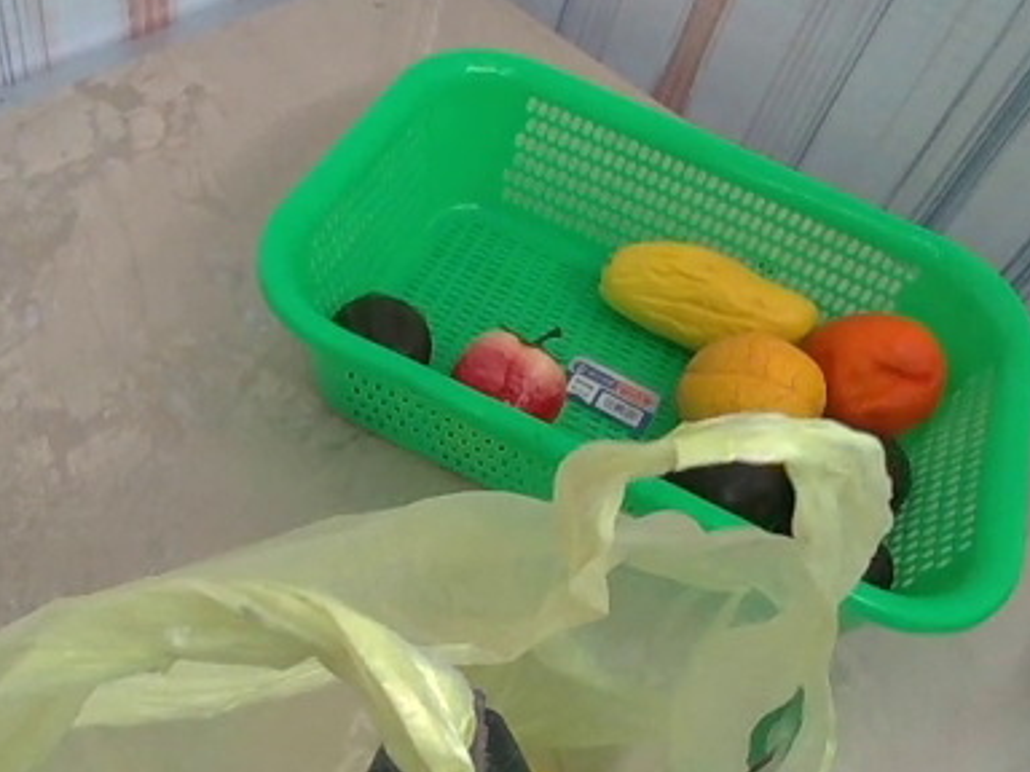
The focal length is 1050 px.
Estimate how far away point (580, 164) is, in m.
0.634
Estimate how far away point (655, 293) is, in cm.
60.1
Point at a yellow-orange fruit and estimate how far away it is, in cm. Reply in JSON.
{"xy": [752, 379], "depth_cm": 54.0}
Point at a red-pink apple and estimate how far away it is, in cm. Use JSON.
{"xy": [510, 373], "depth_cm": 52.8}
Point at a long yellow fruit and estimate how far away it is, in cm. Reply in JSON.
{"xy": [709, 293], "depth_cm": 59.3}
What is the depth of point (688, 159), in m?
0.607
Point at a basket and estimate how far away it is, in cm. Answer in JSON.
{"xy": [387, 167], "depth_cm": 57.0}
